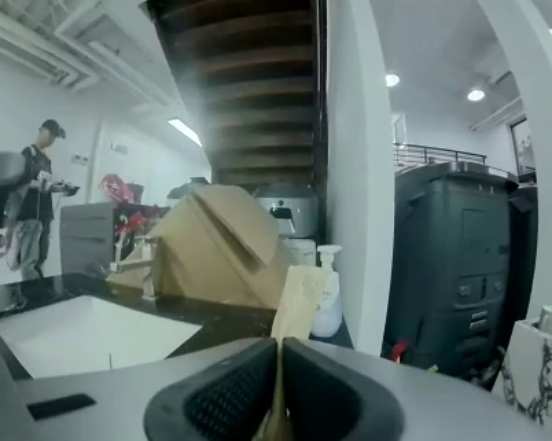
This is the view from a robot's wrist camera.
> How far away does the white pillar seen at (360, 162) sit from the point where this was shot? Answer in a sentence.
From where the picture was taken, the white pillar seen at (360, 162) is about 0.78 m away.
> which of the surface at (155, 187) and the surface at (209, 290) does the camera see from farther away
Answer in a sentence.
Between the surface at (209, 290) and the surface at (155, 187), the one that lies farther from the camera is the surface at (155, 187).
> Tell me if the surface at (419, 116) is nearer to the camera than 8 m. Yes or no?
yes
